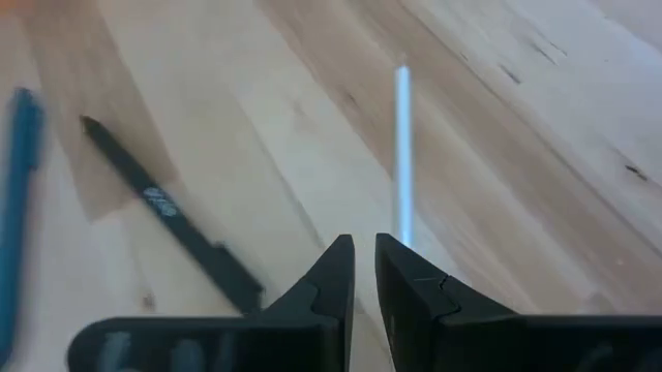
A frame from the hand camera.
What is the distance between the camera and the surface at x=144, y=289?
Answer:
Depth: 14.4 centimetres.
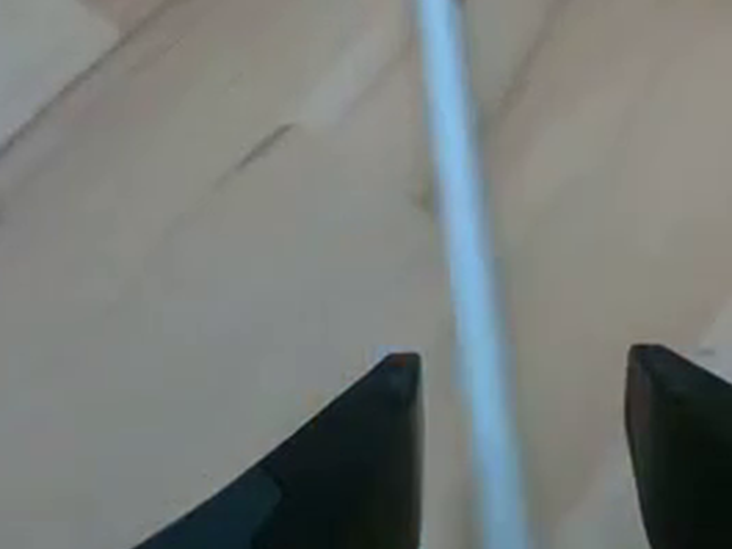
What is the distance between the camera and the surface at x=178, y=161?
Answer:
Depth: 17.9 centimetres.
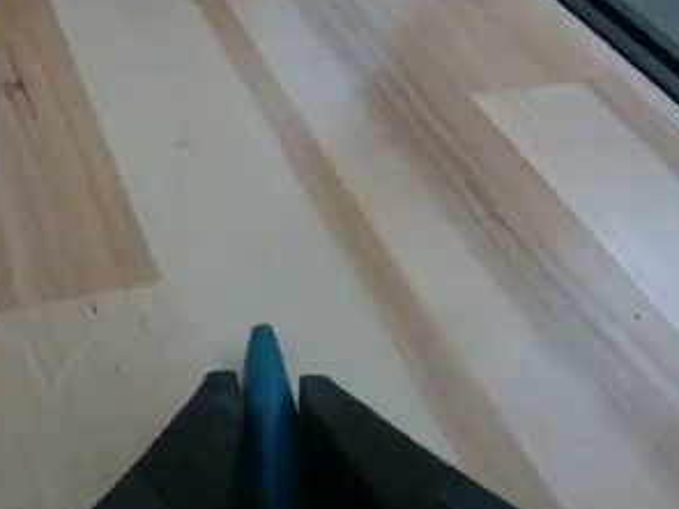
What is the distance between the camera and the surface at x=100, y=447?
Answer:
Depth: 10.6 centimetres.
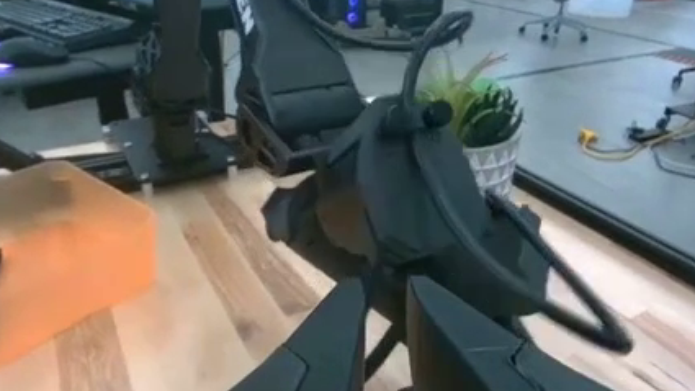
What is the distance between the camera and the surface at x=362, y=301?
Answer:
Depth: 9.2 centimetres.
